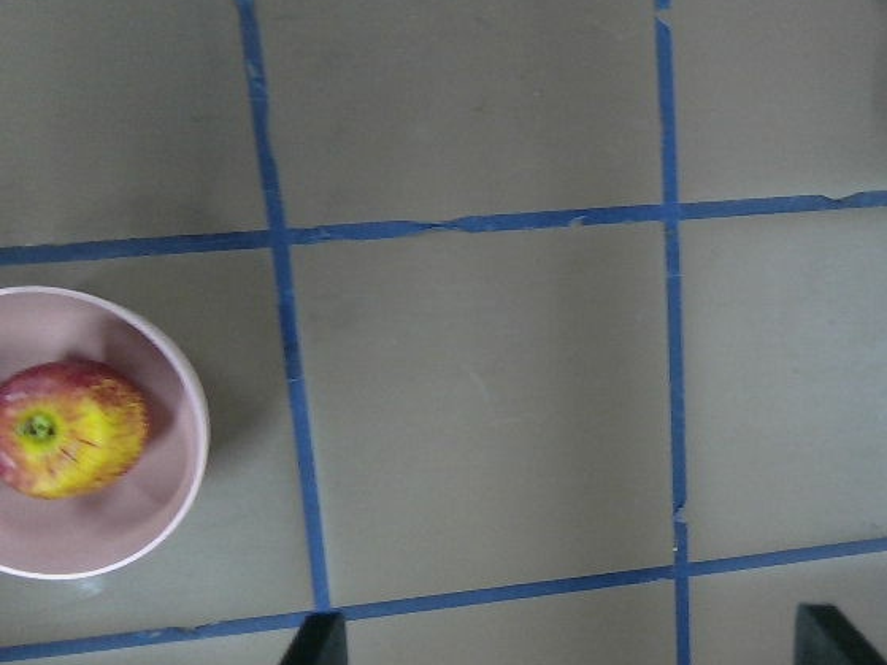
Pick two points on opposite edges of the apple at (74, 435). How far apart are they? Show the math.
Actual size ≈ 7.1 cm
Endpoints: (74, 361), (74, 495)
Size in pixels = 495 - 361 = 134 px
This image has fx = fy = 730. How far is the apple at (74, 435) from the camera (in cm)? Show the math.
Depth = focal length × actual size / size in pixels = 730 × 7.1 / 134 = 38.7 cm
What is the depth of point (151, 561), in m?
0.448
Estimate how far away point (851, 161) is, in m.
0.466
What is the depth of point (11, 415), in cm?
35.5
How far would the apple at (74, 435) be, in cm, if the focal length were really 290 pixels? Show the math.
Depth = focal length × actual size / size in pixels = 290 × 7.1 / 134 = 15.4 cm
